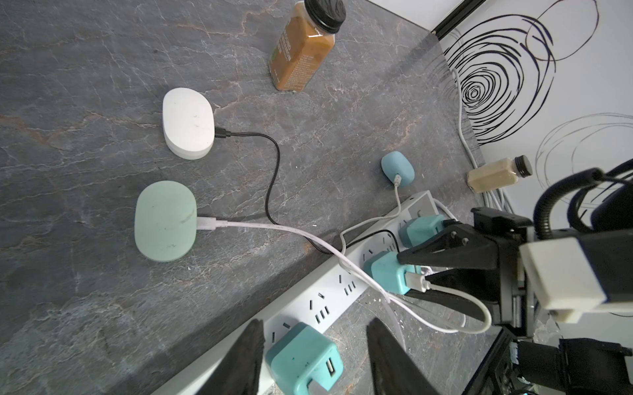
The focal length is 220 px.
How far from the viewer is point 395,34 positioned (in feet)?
1.71

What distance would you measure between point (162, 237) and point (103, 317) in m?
0.06

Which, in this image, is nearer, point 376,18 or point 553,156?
point 376,18

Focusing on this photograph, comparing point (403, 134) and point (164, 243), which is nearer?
point (164, 243)

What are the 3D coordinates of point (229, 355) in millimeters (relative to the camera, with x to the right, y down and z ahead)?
(-27, 47, 71)

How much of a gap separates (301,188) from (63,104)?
21.4 centimetres

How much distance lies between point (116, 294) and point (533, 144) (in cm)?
86.2

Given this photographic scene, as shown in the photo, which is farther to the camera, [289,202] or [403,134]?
[403,134]

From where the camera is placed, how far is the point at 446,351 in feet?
1.12

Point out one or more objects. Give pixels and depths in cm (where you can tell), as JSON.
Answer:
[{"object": "white oval case", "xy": [188, 123], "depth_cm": 19.4}, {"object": "teal cube charger", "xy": [384, 272], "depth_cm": 24.3}, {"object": "white power strip", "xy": [310, 309], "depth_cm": 21.1}, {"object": "white cable", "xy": [274, 229]}, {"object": "grey stone-patterned table", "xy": [102, 68], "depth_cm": 19.3}]

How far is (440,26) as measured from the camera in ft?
2.22

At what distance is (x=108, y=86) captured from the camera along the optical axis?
19.3 cm

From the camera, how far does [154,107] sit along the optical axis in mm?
208

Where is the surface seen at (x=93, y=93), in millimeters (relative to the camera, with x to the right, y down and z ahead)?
(-185, -84, 185)

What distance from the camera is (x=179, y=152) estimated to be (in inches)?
7.73

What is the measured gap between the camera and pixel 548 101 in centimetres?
55.1

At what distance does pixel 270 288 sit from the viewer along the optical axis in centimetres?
22.3

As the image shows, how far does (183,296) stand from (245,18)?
318 mm
